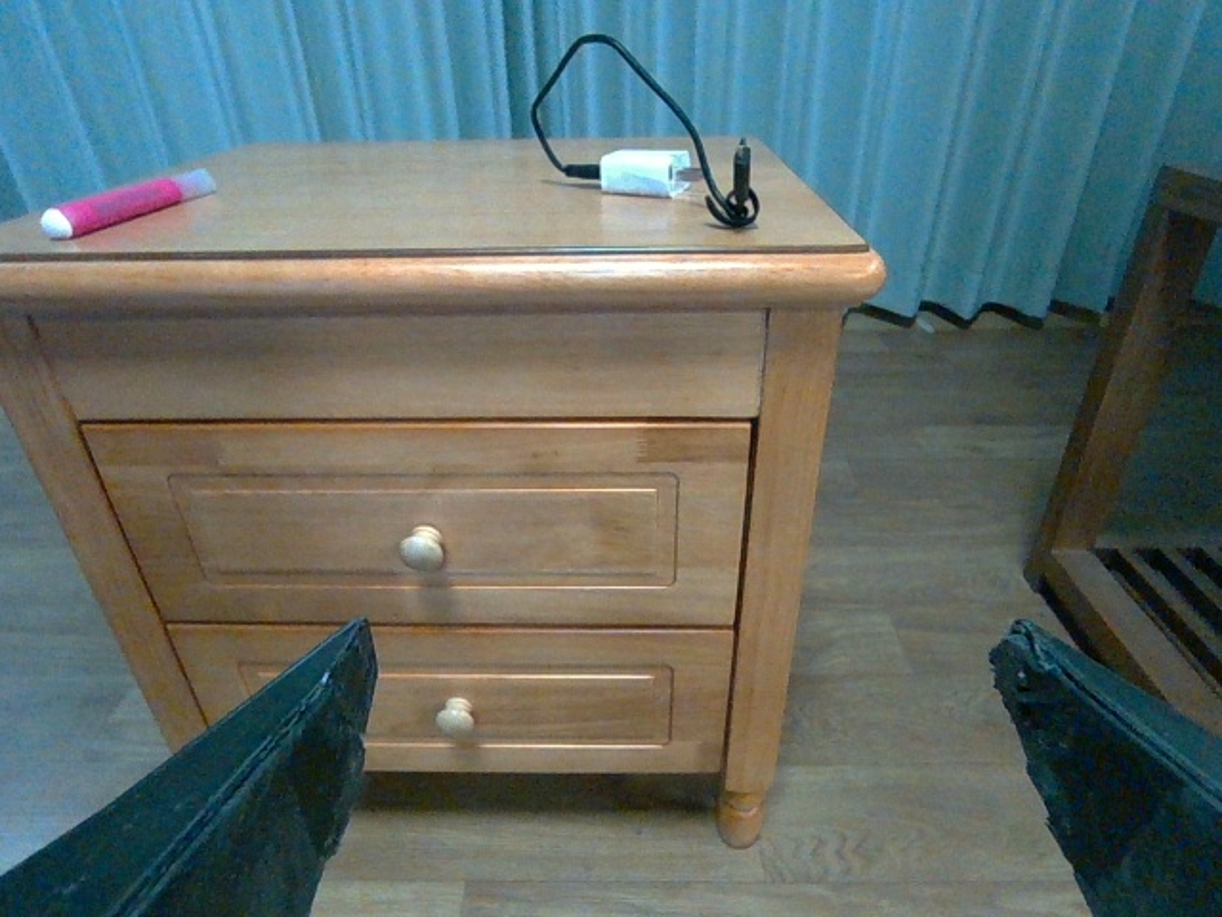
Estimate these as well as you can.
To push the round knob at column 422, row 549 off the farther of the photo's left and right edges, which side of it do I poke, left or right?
left
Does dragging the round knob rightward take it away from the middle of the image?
no
